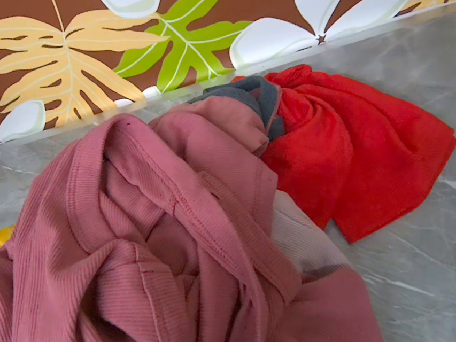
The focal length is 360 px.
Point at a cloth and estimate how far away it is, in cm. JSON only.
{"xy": [357, 159], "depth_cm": 32.6}
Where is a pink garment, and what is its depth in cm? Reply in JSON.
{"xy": [143, 293], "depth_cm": 16.9}
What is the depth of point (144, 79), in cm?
50.1
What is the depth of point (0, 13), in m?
0.42
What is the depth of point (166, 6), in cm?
42.4
